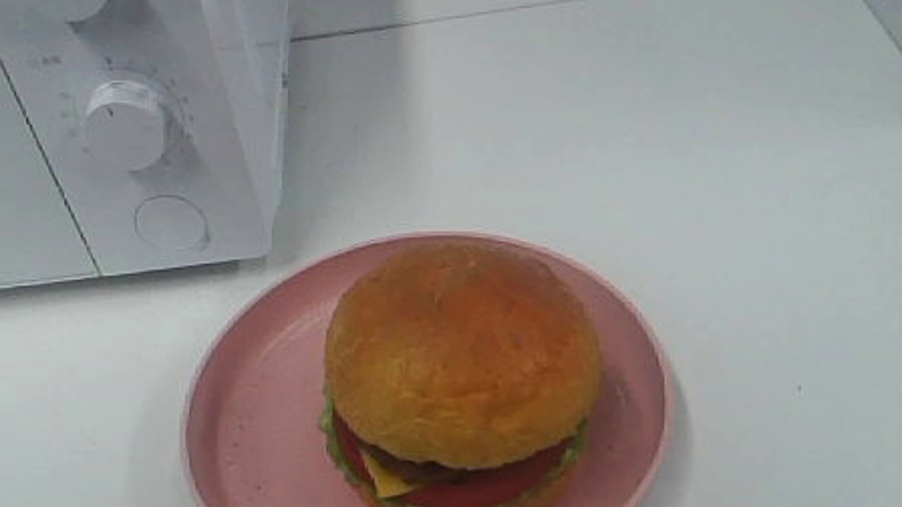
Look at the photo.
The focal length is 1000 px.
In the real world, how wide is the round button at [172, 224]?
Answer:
about 1.4 inches
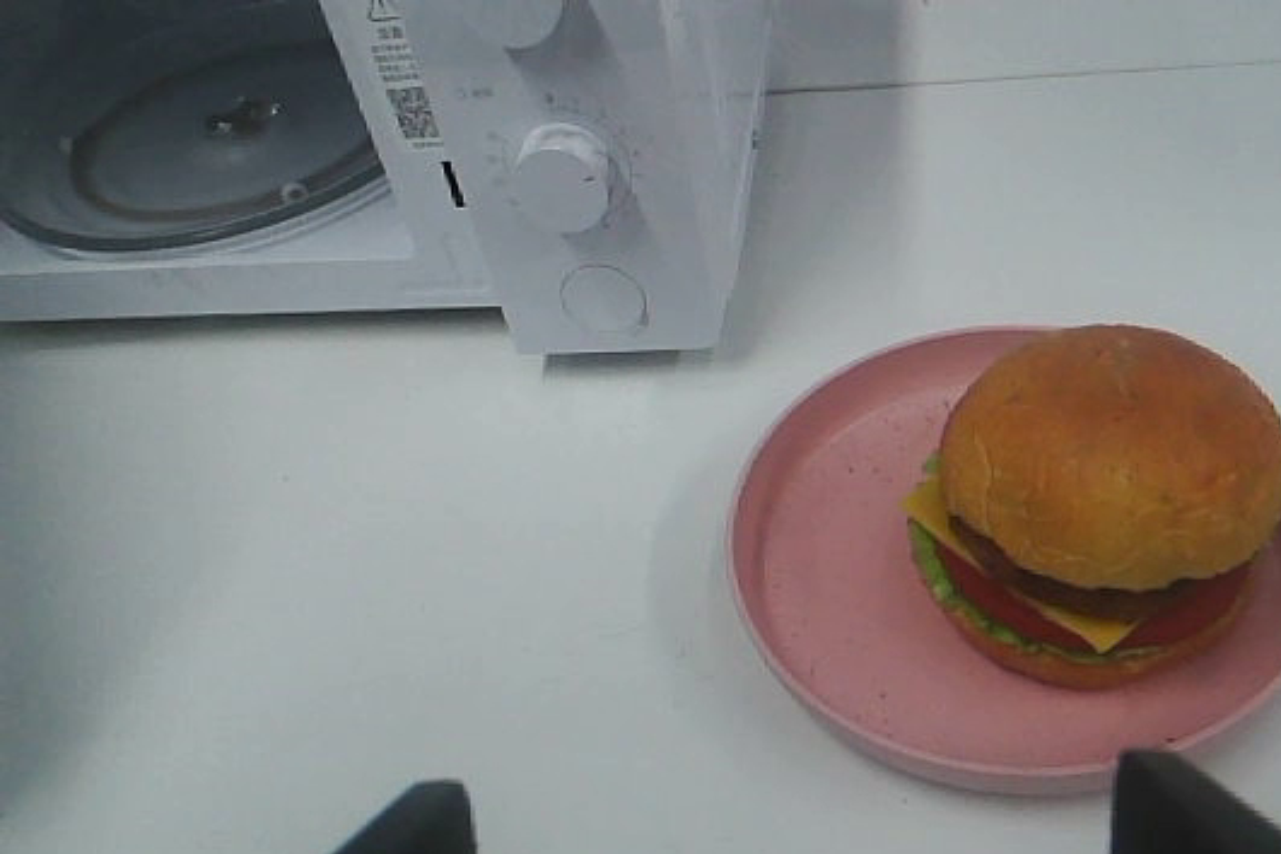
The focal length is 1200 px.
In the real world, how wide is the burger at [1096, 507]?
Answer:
about 4.3 inches
